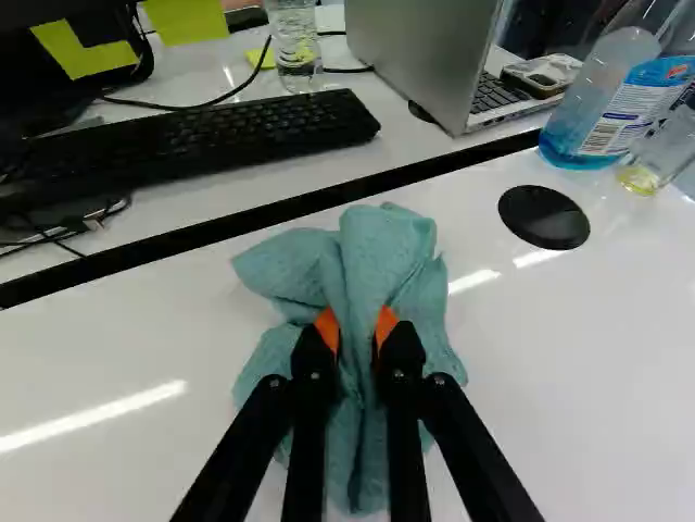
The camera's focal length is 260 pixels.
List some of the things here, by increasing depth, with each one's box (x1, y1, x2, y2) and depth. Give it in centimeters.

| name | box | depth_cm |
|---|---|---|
| blue liquid plastic bottle | [539, 27, 661, 170] | 25.9 |
| black keyboard | [0, 89, 380, 215] | 26.7 |
| black round grommet | [497, 185, 590, 250] | 27.0 |
| yellow sticky note | [142, 0, 229, 46] | 27.5 |
| silver laptop | [345, 0, 561, 136] | 29.4 |
| black keyboard | [470, 72, 530, 114] | 35.8 |
| black round grommet | [408, 100, 437, 124] | 36.6 |
| yellow sticky note | [244, 48, 276, 70] | 45.4 |

